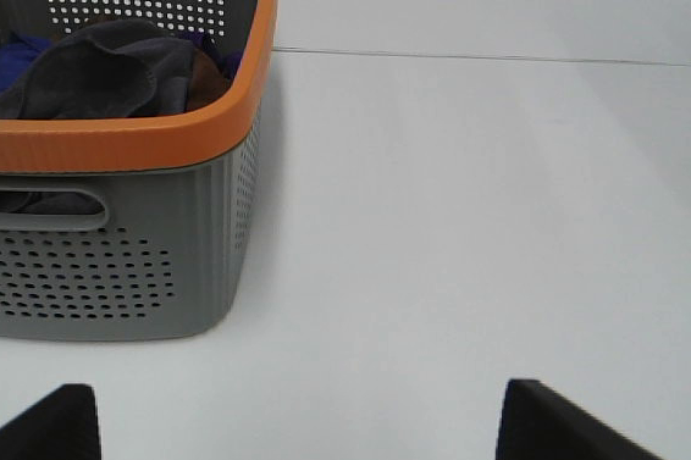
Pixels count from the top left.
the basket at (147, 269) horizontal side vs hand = left
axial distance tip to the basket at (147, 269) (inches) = 9
